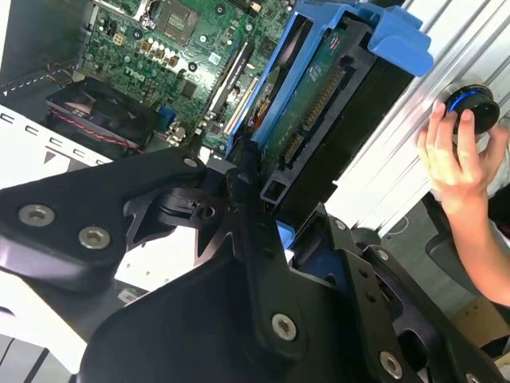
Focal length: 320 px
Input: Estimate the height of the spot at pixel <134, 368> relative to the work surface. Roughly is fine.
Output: 414 mm
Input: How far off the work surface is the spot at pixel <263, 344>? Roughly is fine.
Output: 408 mm
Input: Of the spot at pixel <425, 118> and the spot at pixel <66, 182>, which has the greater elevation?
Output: the spot at pixel <66, 182>
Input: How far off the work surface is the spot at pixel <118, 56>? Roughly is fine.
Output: 22 mm
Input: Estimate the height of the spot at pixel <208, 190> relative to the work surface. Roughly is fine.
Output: 345 mm
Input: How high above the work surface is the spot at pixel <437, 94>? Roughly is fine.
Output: 0 mm
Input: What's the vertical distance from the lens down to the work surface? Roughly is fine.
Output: 443 mm
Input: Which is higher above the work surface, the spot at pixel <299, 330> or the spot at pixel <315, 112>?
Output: the spot at pixel <299, 330>
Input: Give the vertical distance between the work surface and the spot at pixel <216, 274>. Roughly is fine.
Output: 388 mm
